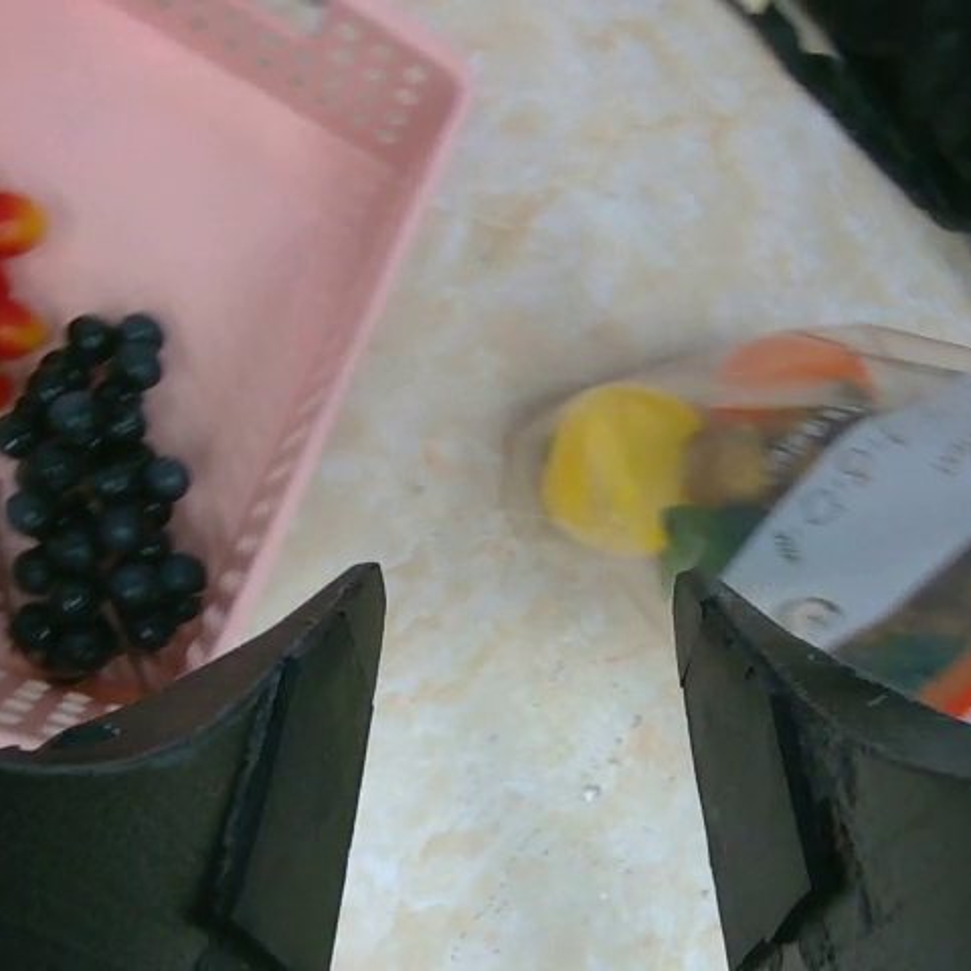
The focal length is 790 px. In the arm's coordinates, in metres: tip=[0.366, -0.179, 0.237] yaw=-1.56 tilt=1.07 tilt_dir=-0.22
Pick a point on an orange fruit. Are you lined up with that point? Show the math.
Orange fruit: at (789, 365)
Where the gripper would land if lowered straight down: (345, 599)
Error right in the image: about 0.162 m
Error up in the image: about 0.096 m
Image right, in the arm's axes = (cos(yaw), sin(yaw)) = (cos(-1.56), sin(-1.56)) = (0.011, -1.000)
Image up, in the arm's axes = (-sin(yaw), cos(yaw)) = (1.000, 0.011)
Move = error right * image right + error up * image up = 0.162 * (0.011, -1.000) + 0.096 * (1.000, 0.011) = (0.098, -0.161) m
Target = tip + move = (0.366, -0.179) + (0.098, -0.161) = (0.464, -0.340) m
Length of the move = sqrt(0.098^2 + (-0.161)^2) = 0.188 m
Lined up (within 0.02 m)? 0.188 >= 0.02, so no
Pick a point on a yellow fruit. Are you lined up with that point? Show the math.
Yellow fruit: at (622, 466)
Where the gripper would land if lowered straight down: (345, 599)
Error right in the image: about 0.102 m
Error up in the image: about 0.055 m
Image right, in the arm's axes = (cos(yaw), sin(yaw)) = (cos(-1.56), sin(-1.56)) = (0.011, -1.000)
Image up, in the arm's axes = (-sin(yaw), cos(yaw)) = (1.000, 0.011)
Move = error right * image right + error up * image up = 0.102 * (0.011, -1.000) + 0.055 * (1.000, 0.011) = (0.056, -0.101) m
Target = tip + move = (0.366, -0.179) + (0.056, -0.101) = (0.422, -0.280) m
Length of the move = sqrt(0.056^2 + (-0.101)^2) = 0.115 m
Lined up (within 0.02 m)? 0.115 >= 0.02, so no
